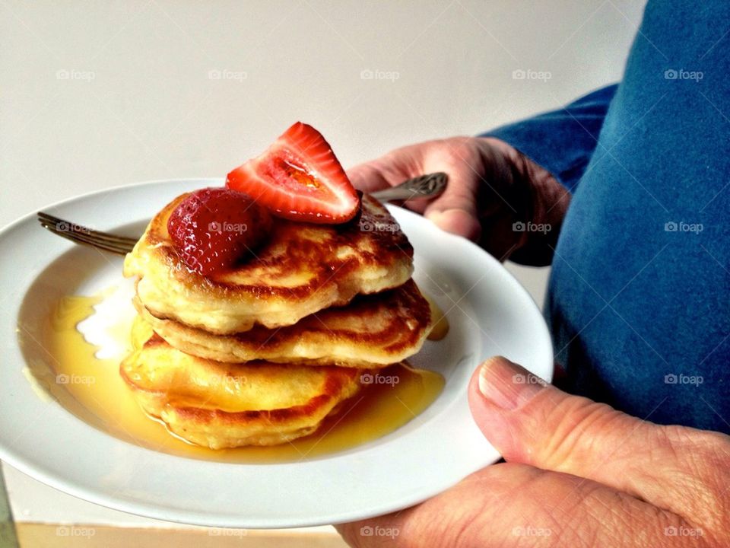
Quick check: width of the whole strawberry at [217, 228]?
About 3.6 cm
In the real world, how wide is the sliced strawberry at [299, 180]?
About 3.6 cm
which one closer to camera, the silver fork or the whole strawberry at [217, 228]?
The whole strawberry
